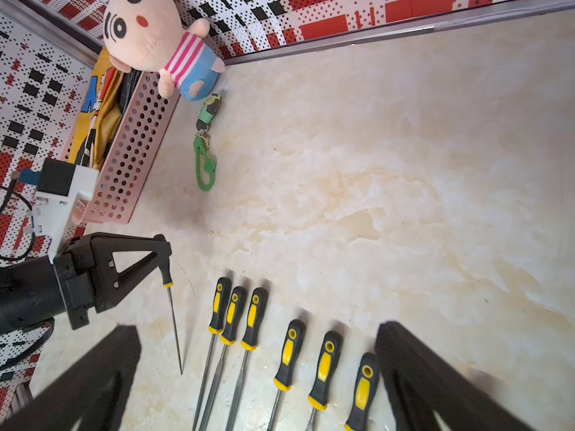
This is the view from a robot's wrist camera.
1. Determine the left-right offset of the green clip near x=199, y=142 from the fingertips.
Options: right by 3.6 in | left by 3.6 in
left by 3.6 in
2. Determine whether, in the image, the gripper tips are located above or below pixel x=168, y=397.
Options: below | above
above
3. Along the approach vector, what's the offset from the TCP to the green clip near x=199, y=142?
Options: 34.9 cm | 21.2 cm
34.9 cm
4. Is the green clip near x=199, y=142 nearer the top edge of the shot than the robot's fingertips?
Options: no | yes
yes
